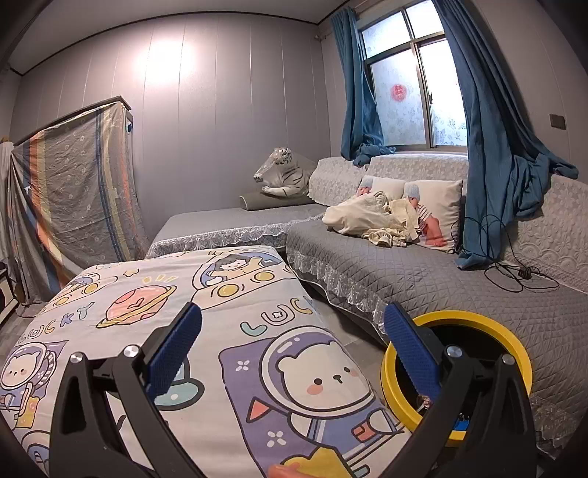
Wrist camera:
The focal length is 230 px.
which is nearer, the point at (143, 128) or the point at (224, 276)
point at (224, 276)
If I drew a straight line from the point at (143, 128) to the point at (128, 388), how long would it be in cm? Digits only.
248.7
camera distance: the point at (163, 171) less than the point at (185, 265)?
no
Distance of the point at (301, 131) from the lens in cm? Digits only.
240.4
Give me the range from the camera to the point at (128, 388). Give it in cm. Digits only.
4.3
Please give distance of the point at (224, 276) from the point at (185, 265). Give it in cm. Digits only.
15.1
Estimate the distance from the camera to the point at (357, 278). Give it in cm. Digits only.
86.9
